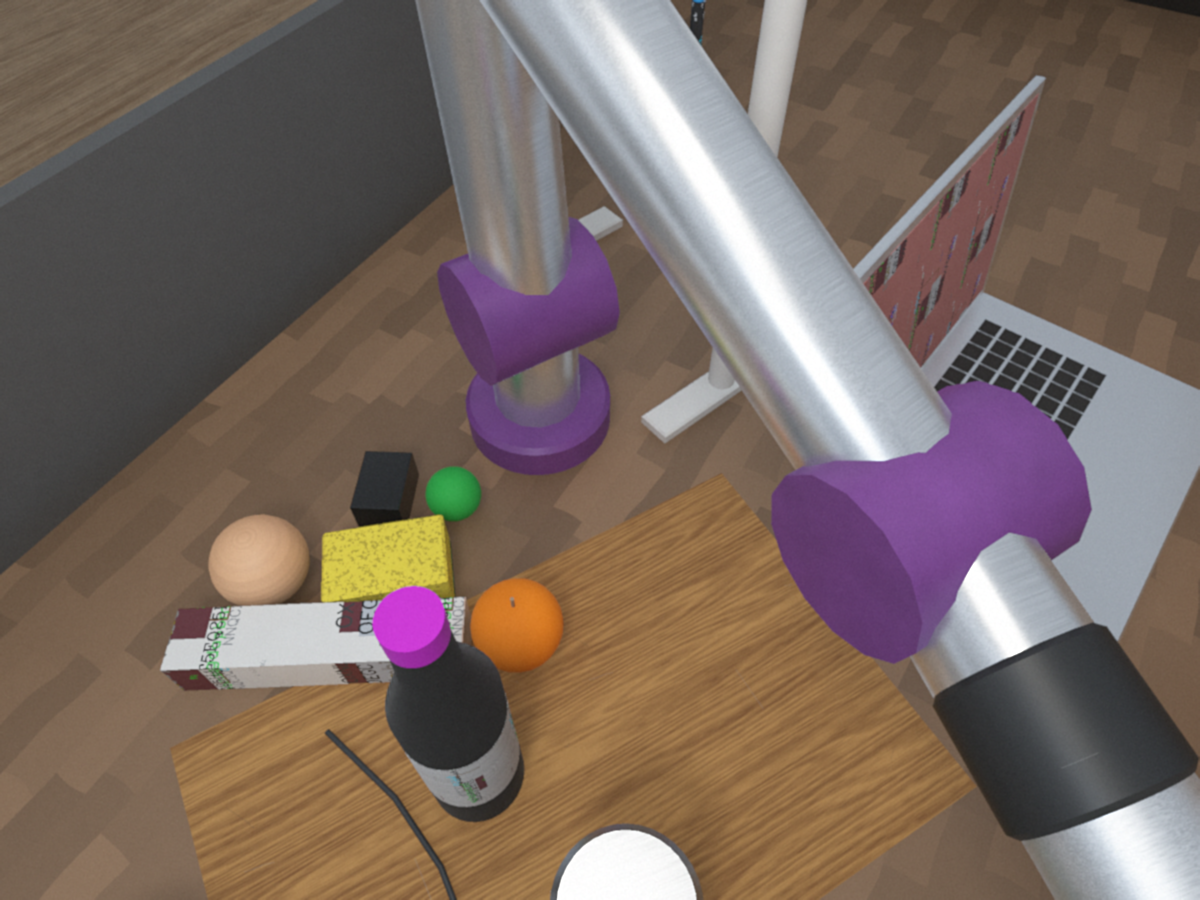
Input: how far away is the box located at (285, 645) from the ball located at (259, 561)
Output: ~0.060 metres
Input: Distance of the bottle located at (448, 708) relative to the block located at (384, 488)?
Output: Best guess: 0.274 metres.
Input: Guess how far the surface at (617, 866) is from the lens.
Output: Roughly 0.393 metres.
Input: Tell me the distance from the viewpoint to the box located at (285, 645).
Output: The depth is 0.537 metres.
Input: camera to the block located at (384, 488) longer than camera to the bottle located at (448, 708)?
Output: yes
